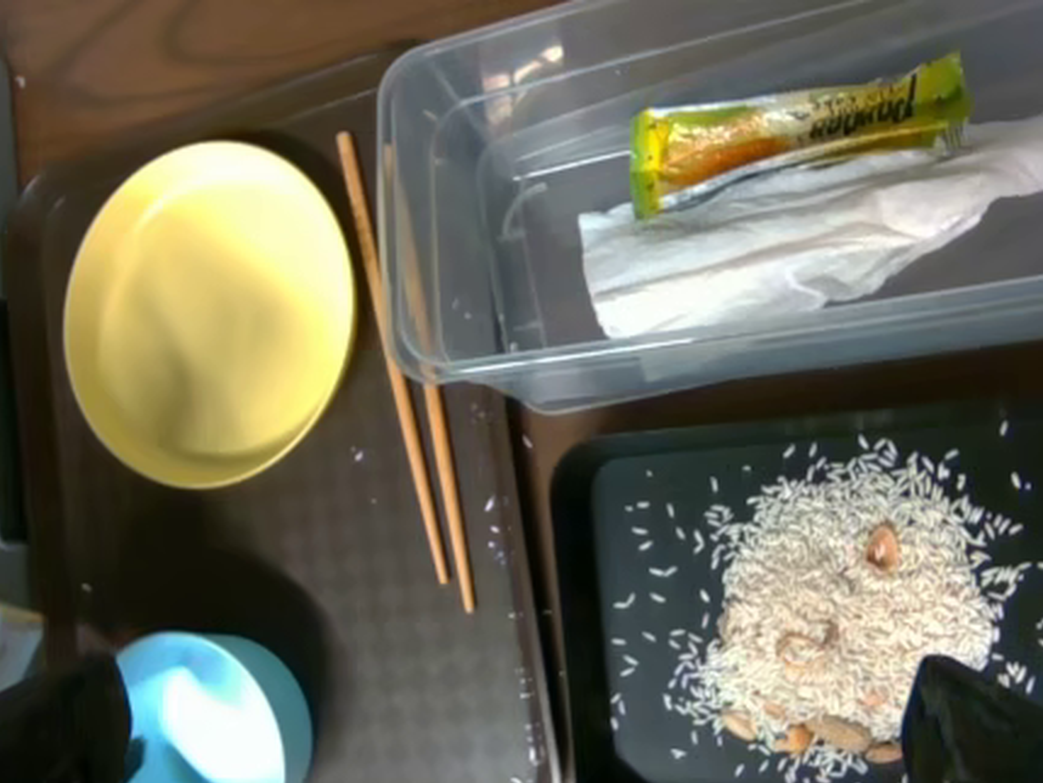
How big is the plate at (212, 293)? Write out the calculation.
Real size: about 18.5 cm
Opposite edges: (209, 144), (209, 487)
Size in pixels = 487 - 144 = 343 px
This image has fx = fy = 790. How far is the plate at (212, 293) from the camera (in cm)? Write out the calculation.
Distance = focal length * real size / size in pixels = 790 * 18.5 / 343 = 42.6 cm
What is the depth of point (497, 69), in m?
0.308
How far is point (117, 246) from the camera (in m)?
0.448
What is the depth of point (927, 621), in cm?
32.5
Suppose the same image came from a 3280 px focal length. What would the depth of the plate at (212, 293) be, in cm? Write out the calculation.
Distance = focal length * real size / size in pixels = 3280 * 18.5 / 343 = 176.9 cm
